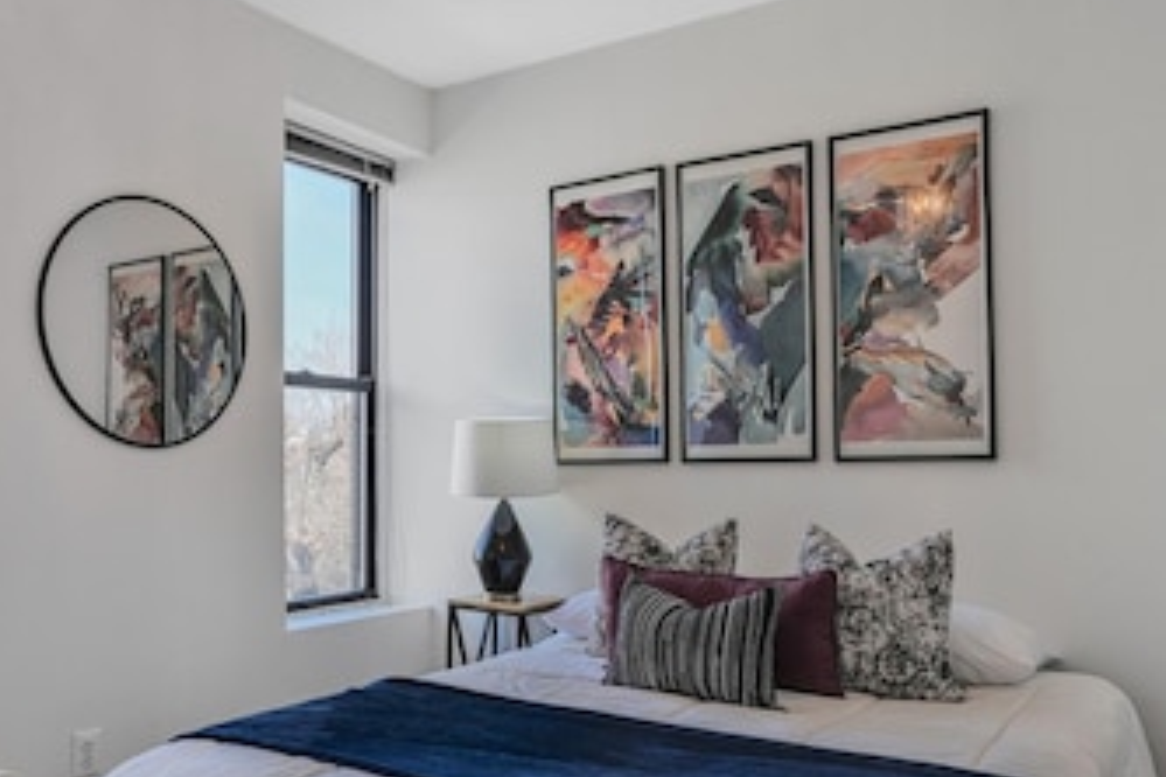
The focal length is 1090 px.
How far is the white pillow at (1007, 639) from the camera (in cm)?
275.4
